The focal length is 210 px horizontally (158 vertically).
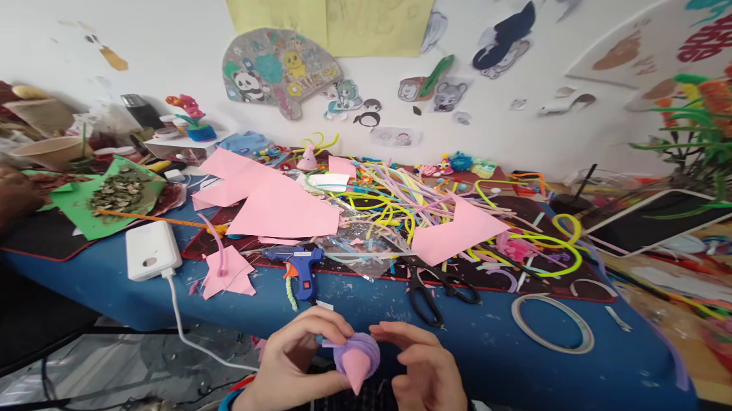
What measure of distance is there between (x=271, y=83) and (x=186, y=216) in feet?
1.592

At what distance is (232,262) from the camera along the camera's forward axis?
0.312m

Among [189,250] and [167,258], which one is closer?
[167,258]

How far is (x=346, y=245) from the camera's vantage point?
370mm

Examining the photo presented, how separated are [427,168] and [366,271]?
0.438m

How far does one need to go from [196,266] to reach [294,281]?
0.594 ft

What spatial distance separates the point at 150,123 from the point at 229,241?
2.231 feet

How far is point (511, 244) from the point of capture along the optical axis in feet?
1.256

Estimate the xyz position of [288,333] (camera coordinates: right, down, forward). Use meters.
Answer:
(-0.068, 0.150, 0.163)

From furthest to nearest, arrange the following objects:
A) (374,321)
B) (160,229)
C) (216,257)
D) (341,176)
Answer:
(341,176)
(160,229)
(216,257)
(374,321)

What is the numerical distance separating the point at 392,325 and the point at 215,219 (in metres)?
0.432

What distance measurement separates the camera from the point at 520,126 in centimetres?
58.6

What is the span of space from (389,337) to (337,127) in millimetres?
641

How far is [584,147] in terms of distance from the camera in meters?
0.619

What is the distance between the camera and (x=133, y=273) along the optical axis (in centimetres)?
27.0

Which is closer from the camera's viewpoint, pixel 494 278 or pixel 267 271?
pixel 267 271

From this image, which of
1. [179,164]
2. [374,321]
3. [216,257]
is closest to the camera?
[374,321]

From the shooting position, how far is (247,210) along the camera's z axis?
0.407m

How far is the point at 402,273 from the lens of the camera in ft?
1.112

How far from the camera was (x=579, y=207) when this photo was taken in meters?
0.555

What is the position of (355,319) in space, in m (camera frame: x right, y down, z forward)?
(-0.015, 0.214, 0.274)

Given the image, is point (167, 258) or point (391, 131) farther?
point (391, 131)

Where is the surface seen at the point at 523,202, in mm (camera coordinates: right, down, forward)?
(355, -5, 529)
